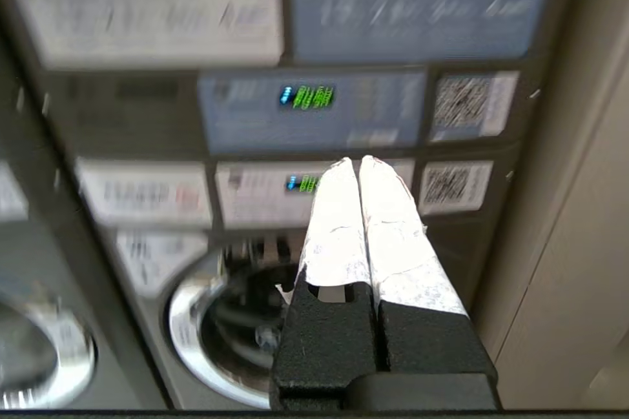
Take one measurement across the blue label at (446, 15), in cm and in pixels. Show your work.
True size ≈ 28.7 cm
Edge pixels: (293, 17), (539, 15)
Apparent size = √((539 − 293)² + (17 − 15)²) = 246 px
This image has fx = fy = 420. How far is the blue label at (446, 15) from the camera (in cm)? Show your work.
Distance = focal length × true size / apparent size = 420 × 28.7 / 246 = 49.0 cm
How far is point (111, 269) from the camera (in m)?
0.792
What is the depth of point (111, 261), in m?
0.732
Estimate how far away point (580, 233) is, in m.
0.686
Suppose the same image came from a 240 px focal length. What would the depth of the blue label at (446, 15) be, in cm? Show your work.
Distance = focal length × true size / apparent size = 240 × 28.7 / 246 = 28.0 cm
